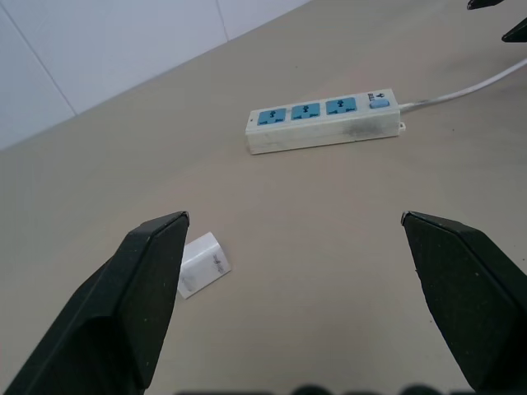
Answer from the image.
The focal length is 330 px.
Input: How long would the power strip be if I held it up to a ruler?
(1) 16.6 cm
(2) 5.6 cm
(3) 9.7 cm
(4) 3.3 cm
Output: (1) 16.6 cm
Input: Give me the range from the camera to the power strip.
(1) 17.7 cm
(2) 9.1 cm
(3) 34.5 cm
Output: (3) 34.5 cm
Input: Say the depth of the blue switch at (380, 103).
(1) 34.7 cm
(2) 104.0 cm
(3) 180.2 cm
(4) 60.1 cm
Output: (1) 34.7 cm
